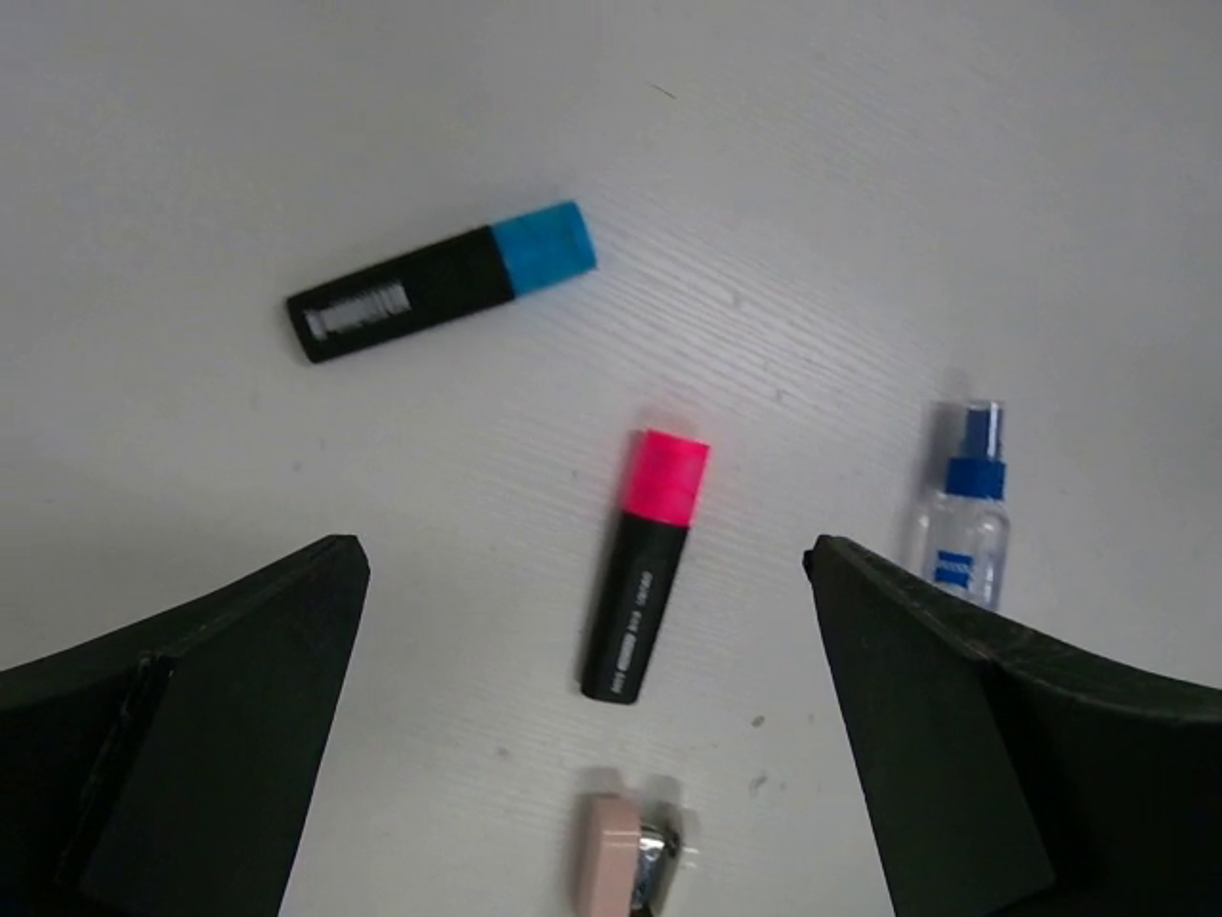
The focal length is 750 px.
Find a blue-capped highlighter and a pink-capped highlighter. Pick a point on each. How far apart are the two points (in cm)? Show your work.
Blue-capped highlighter: at (472, 272), depth ≈ 25.3 cm
Pink-capped highlighter: at (669, 463), depth ≈ 27.7 cm
Difference in the image plane ≈ 9.4 cm
Depth difference = 27.7 - 25.3 = 2.4 cm
Distance = √(difference in the image plane² + depth difference²) = √(9.4² + 2.4²) = 9.7 cm
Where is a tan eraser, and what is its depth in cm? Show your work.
Position in the image: (613, 839)
Edge pixels: (583, 854), (636, 862)
Size in pixels = √((636 - 583)² + (862 - 854)²) = 54 px
Physical size ≈ 2.1 cm
Depth = focal length · physical size / size in pixels = 750 · 2.1 / 54 = 29.2 cm
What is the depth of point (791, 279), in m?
0.297
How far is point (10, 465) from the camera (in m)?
0.237
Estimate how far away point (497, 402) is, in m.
0.273
